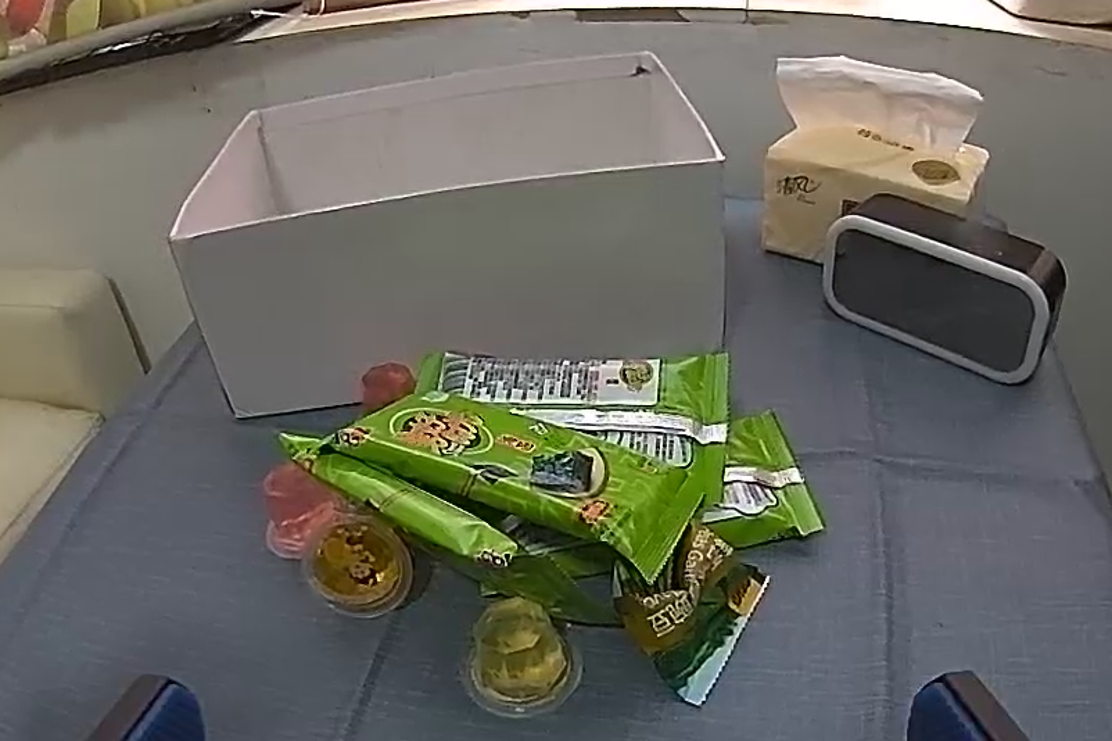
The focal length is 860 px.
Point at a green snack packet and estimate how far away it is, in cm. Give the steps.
Pixel: (559, 476)
Endpoints: (384, 407), (683, 530)
Apparent size = √((683 - 384)² + (530 - 407)²) = 323 px
Physical size ≈ 13.5 cm
Distance = focal length × physical size / apparent size = 860 × 13.5 / 323 = 35.9 cm
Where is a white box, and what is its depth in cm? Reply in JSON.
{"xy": [544, 207], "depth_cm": 40.7}
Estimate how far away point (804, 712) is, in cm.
30.3
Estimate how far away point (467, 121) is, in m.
0.570
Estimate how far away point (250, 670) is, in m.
0.343
